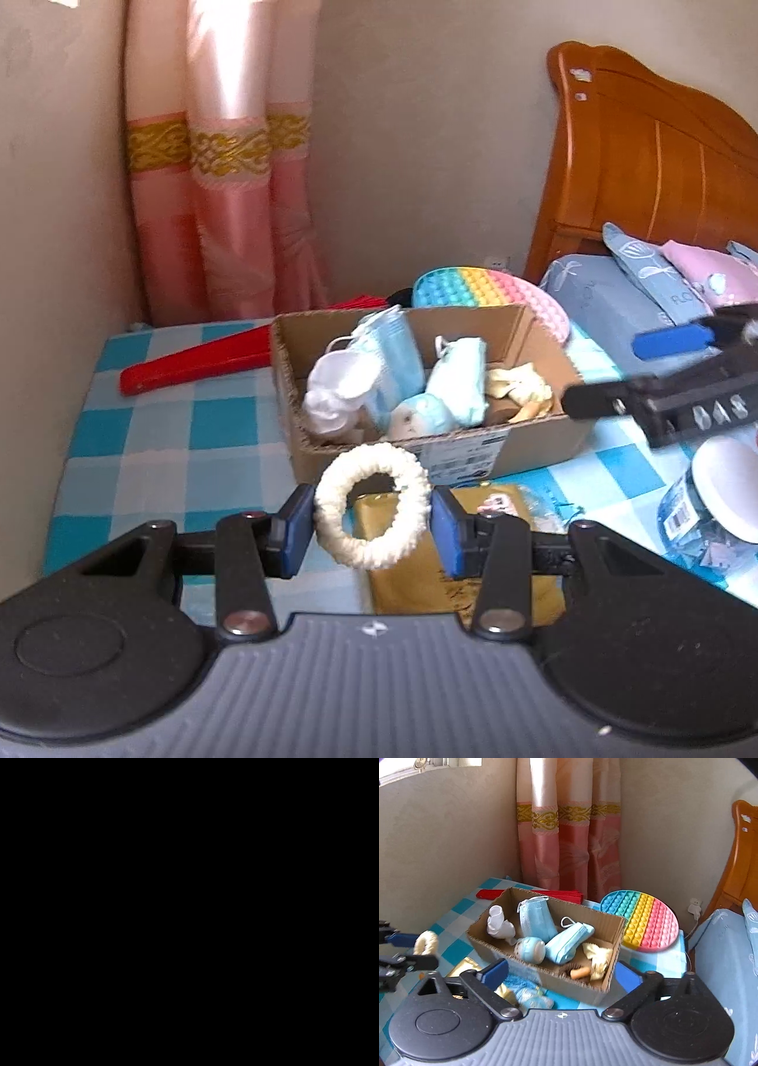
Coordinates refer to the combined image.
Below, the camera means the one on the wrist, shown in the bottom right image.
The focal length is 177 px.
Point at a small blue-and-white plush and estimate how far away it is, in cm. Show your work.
Location: (530, 950)
Edges: (515, 946), (545, 952)
Span in pixels = sqrt((545 - 515)**2 + (952 - 946)**2) = 31 px
Actual span ~ 4.8 cm
Distance from the camera = focal length * actual span / span in pixels = 177 * 4.8 / 31 = 27.4 cm
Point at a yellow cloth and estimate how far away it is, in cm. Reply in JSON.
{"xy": [599, 955], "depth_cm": 27.0}
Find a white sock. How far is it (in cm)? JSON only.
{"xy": [500, 924], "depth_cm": 26.8}
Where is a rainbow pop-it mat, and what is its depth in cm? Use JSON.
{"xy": [642, 921], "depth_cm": 36.2}
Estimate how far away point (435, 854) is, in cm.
30.6
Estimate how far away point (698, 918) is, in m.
0.87
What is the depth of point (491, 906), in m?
0.27
